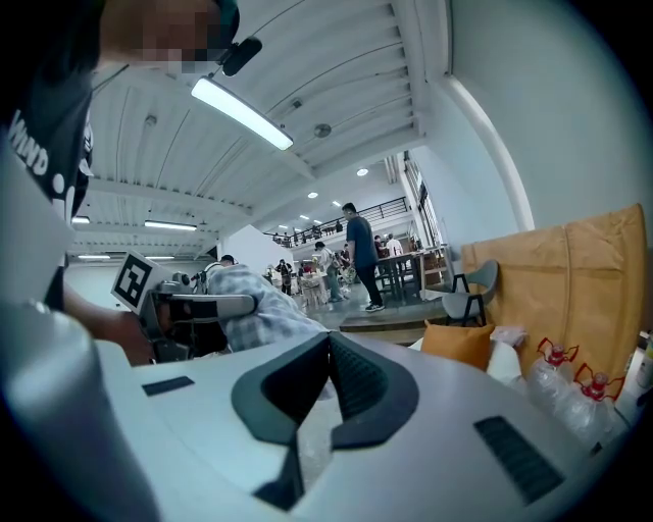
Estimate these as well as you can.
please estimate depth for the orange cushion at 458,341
0.532 meters.

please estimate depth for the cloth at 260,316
0.185 meters.

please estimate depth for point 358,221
2.152 meters.

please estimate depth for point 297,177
2.717 meters.

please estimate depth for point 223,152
1.650 meters.

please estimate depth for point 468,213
1.385 meters.

